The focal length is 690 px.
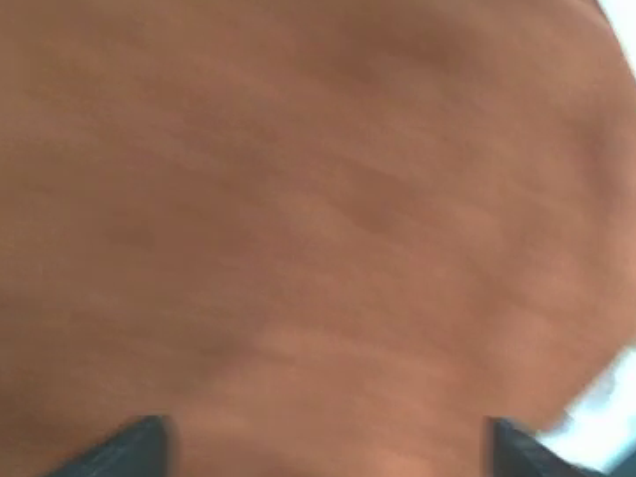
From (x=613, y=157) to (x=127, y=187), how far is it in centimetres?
17.1

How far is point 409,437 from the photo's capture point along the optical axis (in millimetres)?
253

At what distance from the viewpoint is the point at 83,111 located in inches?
7.77

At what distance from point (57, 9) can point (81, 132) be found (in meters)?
0.032

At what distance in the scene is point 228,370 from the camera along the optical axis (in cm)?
22.6

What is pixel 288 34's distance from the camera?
20.9cm

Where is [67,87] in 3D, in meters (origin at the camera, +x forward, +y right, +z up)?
(0.195, -0.067, 0.040)

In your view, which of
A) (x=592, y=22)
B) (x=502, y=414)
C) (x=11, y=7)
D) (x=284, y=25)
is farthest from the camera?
(x=502, y=414)

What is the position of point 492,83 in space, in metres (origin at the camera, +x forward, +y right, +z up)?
(0.231, 0.058, 0.051)

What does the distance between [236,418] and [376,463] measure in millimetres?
59

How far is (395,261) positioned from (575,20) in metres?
0.101

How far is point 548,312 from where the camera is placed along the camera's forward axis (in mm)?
259

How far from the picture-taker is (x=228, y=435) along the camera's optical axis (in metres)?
0.231

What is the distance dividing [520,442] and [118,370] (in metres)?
0.138

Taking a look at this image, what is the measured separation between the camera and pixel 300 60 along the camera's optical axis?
0.211 metres

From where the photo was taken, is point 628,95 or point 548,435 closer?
point 628,95

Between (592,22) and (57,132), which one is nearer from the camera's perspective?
(57,132)

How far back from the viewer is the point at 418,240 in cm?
23.6

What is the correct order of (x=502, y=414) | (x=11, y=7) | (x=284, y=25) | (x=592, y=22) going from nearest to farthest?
(x=11, y=7), (x=284, y=25), (x=592, y=22), (x=502, y=414)

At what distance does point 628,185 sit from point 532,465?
7.07 inches

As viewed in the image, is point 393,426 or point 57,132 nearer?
point 57,132

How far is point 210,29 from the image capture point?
202 mm

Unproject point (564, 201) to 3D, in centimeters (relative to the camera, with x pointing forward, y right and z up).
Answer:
(24.9, 9.1, 1.3)
